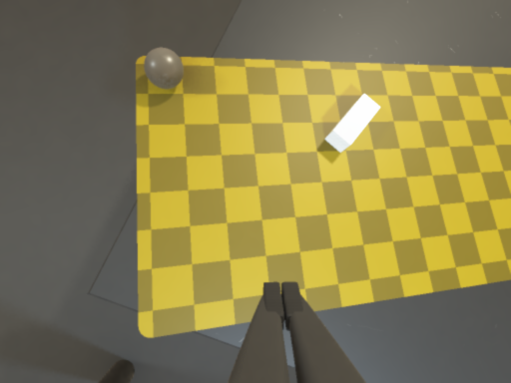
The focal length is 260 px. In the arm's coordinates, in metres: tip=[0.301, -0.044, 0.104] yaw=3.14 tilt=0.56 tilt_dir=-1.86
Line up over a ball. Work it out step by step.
Ball: at (164, 68)
Spot straight below the gripper: (236, 266)
Offset right in the picture ≈ -0.078 m
Offset up in the picture ≈ 0.193 m
Picture right, in the arm's axes = (cos(yaw), sin(yaw)) = (cos(3.14), sin(3.14)) = (-1.000, 0.002)
Picture up, in the arm's axes = (-sin(yaw), cos(yaw)) = (-0.002, -1.000)
Move = offset right × picture right + offset up × picture up = -0.078 × (-1.000, 0.002) + 0.193 × (-0.002, -1.000) = (0.078, -0.193) m
Target = tip + move = (0.301, -0.044) + (0.078, -0.193) = (0.379, -0.237) m
Length of the move = √(0.078² + (-0.193)²) = 0.208 m
Lined up already (within 0.02 m)? 0.208 ≥ 0.02, so no
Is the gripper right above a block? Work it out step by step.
Block: at (352, 123)
Spot straight below the gripper: (236, 266)
Offset right in the picture ≈ 0.129 m
Offset up in the picture ≈ 0.157 m
Picture right, in the arm's axes = (cos(yaw), sin(yaw)) = (cos(3.14), sin(3.14)) = (-1.000, 0.002)
Picture up, in the arm's axes = (-sin(yaw), cos(yaw)) = (-0.002, -1.000)
Move = offset right × picture right + offset up × picture up = 0.129 × (-1.000, 0.002) + 0.157 × (-0.002, -1.000) = (-0.129, -0.157) m
Target = tip + move = (0.301, -0.044) + (-0.129, -0.157) = (0.172, -0.201) m
Length of the move = √((-0.129)² + (-0.157)²) = 0.203 m
Lined up (within 0.02 m)? 0.203 ≥ 0.02, so no
